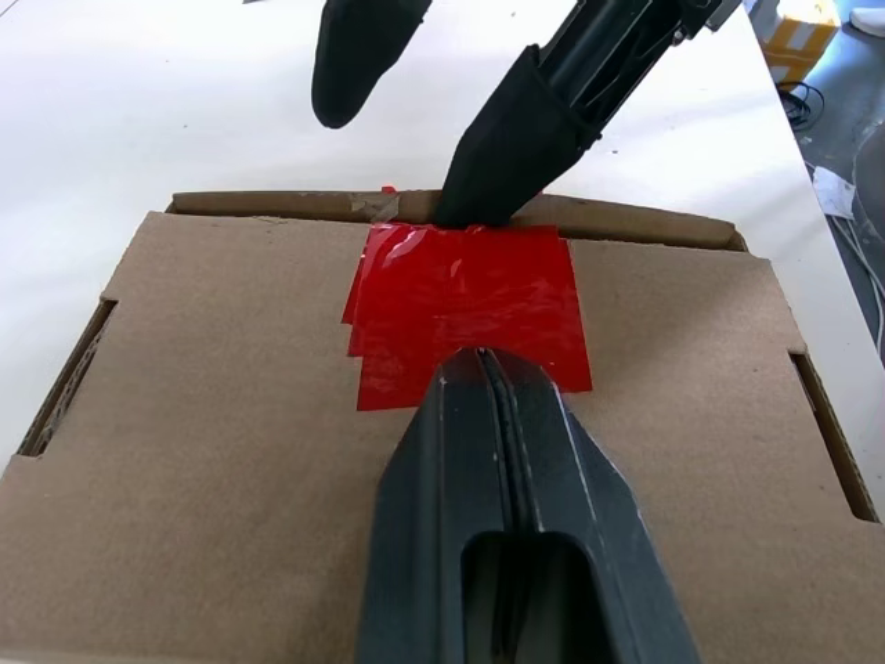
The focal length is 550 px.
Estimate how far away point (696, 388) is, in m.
0.102
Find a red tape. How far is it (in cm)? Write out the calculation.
Position in the image: (465, 305)
Edge pixels: (343, 320), (577, 299)
Size in the image = sqrt((577 - 343)^2 + (320 - 299)^2) = 235 px
Actual size ≈ 4.9 cm
Depth = focal length * actual size / size in the image = 550 * 4.9 / 235 = 11.5 cm
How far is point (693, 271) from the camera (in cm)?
11.9
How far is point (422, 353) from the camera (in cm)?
10.5
